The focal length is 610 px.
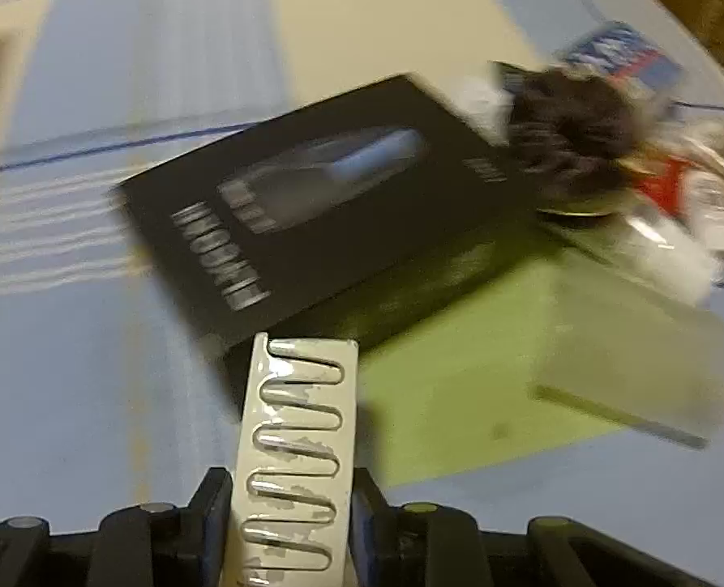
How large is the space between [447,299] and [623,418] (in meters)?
0.083

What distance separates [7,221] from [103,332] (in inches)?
3.16

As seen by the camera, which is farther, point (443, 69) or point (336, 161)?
point (443, 69)

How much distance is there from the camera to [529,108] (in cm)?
23.0

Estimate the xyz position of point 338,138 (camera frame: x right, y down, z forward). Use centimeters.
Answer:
(-0.8, -5.4, 20.9)

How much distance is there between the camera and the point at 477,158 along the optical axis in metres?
0.214

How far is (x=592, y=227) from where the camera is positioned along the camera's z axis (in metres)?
0.239

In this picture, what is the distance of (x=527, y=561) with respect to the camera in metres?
0.090

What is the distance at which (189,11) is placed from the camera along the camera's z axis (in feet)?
1.116

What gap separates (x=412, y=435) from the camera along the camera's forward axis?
201 millimetres

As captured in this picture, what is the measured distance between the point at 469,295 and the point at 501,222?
0.039 m

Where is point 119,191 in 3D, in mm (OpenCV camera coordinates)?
(-80, -35, 189)

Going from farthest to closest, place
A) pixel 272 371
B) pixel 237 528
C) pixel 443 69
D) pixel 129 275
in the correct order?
1. pixel 443 69
2. pixel 129 275
3. pixel 272 371
4. pixel 237 528

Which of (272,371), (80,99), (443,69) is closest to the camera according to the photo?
(272,371)

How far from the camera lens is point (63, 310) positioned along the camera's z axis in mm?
213

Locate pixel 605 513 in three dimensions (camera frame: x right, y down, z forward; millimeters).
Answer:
(88, 76, 193)

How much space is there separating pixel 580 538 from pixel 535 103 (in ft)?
0.612

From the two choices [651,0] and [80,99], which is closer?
[80,99]

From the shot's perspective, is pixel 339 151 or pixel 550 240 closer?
pixel 339 151

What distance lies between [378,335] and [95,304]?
0.354 ft

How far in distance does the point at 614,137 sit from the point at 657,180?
0.046 meters

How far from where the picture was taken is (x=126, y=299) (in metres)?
0.219

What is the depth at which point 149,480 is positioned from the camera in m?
0.181
